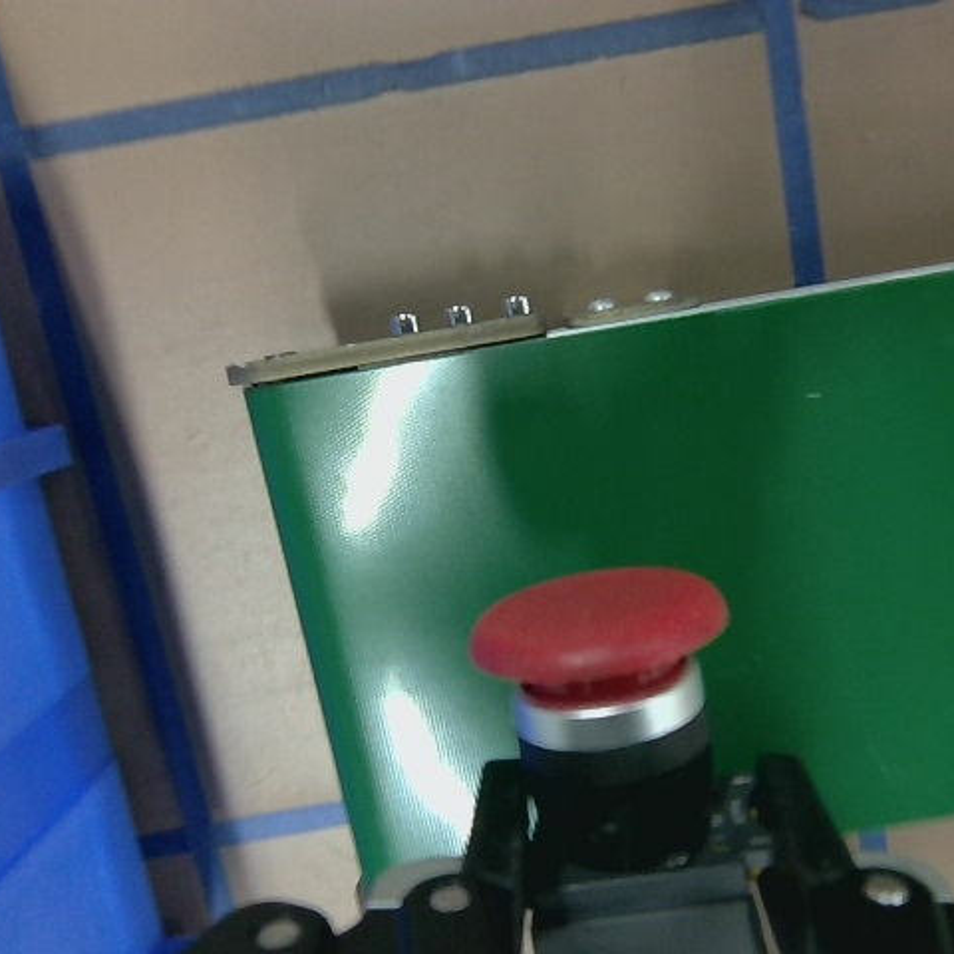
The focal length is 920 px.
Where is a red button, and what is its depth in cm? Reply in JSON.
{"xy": [607, 627], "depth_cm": 13.2}
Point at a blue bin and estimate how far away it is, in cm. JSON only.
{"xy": [42, 859], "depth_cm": 27.4}
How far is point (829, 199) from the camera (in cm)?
29.2
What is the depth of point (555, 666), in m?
0.13
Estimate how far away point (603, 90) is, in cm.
28.4
